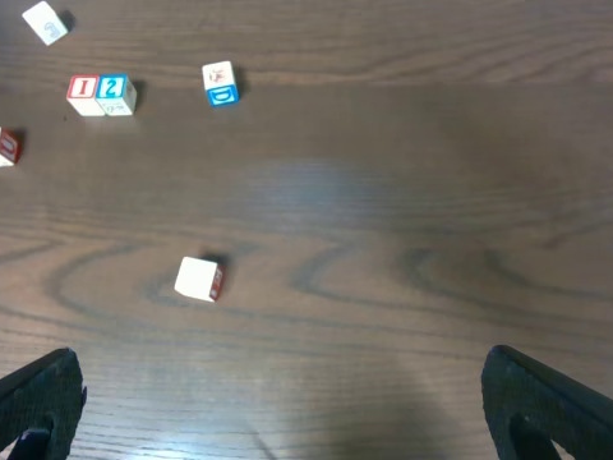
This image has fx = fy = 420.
Guess how far point (309, 364) is from the lens. Answer in meters. No need to be exact. 0.35 metres.
Find the distance between point (493, 373) and the camera. Answer in meters. No need to be exact. 0.09 metres.
How far does point (249, 412) lie from the point of view of this shot, in meters? No need to be exact. 0.34 metres.
Quick one: depth of point (56, 118), in meters? No need to be exact. 0.44 metres.
